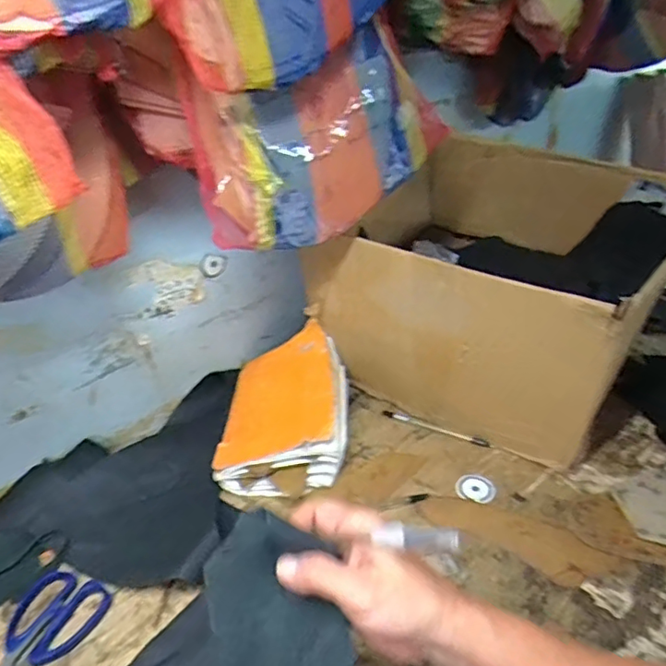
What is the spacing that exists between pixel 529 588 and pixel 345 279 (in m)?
0.363

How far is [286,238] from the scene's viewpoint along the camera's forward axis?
53.1 centimetres

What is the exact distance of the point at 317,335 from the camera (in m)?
0.722

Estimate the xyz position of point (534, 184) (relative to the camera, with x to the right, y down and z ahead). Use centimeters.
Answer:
(28.4, -20.9, 80.0)

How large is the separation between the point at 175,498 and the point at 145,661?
17.7 centimetres

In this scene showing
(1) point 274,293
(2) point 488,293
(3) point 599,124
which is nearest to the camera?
(2) point 488,293

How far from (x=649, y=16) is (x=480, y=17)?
11.87 inches

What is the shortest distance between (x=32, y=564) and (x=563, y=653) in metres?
0.499

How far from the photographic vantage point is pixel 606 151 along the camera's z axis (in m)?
1.455

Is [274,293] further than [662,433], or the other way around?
[274,293]

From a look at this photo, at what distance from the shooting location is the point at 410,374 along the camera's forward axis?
66.9 cm

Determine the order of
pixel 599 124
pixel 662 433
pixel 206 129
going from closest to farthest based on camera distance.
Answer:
pixel 206 129 → pixel 662 433 → pixel 599 124

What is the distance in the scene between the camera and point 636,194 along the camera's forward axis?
0.717 meters

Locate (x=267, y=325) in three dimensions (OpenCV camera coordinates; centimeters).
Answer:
(-9.3, -1.1, 79.6)

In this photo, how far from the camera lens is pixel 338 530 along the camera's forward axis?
345 mm

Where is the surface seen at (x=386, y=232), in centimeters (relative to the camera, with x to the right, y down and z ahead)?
(8.4, -15.9, 90.4)

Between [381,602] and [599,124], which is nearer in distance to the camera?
[381,602]

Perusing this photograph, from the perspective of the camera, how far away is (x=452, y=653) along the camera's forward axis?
1.054 feet

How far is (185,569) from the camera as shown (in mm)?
520

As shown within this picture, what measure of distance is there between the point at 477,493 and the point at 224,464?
27.6 cm

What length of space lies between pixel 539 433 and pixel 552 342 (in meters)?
0.126

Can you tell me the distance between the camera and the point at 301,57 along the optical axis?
0.460 m

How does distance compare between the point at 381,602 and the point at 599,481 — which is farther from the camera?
the point at 599,481
